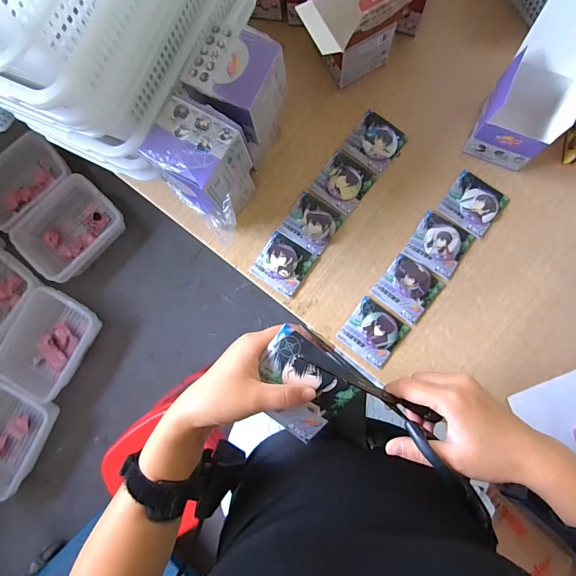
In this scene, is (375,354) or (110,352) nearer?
(375,354)

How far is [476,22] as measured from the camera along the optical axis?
24.04 inches

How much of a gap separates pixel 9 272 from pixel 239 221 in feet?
4.23

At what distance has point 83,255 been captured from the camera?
131.2 centimetres

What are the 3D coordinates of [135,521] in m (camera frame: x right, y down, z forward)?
(-0.123, 0.188, 0.286)

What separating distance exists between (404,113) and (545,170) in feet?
0.81

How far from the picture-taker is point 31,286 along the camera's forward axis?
126.8cm

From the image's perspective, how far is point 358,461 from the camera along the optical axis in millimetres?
319

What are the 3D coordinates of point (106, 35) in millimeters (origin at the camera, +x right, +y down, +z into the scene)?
(-196, -272, 382)

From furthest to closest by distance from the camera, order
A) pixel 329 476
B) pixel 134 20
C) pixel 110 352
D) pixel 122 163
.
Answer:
pixel 110 352, pixel 122 163, pixel 134 20, pixel 329 476

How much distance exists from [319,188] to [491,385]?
16.23 inches

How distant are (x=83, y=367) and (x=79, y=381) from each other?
0.05 metres

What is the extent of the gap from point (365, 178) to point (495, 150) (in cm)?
19.7

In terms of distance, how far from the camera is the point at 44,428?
1241 mm

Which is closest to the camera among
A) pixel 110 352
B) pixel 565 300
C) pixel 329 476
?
pixel 329 476

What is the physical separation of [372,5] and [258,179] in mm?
285

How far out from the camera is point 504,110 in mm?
553

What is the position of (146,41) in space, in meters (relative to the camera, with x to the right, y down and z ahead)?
(-0.169, -0.295, 0.423)

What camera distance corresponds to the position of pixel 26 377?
1298 millimetres

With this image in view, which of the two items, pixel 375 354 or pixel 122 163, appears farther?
pixel 375 354

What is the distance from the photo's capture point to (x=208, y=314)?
4.389 feet

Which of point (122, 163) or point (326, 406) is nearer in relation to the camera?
point (326, 406)

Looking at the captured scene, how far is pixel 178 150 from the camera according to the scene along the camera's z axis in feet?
1.42
